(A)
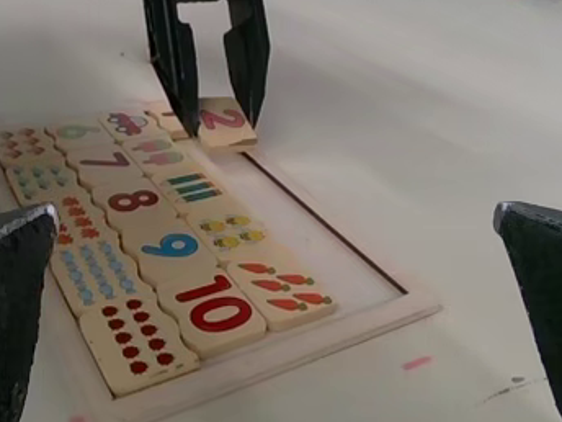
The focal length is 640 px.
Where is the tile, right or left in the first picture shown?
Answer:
Left
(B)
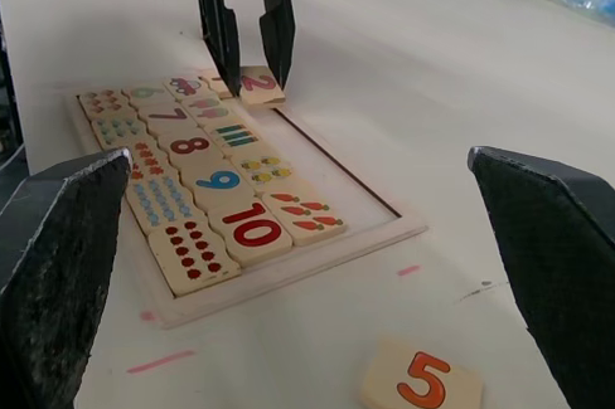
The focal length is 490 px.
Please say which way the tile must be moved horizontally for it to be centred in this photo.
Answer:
Right
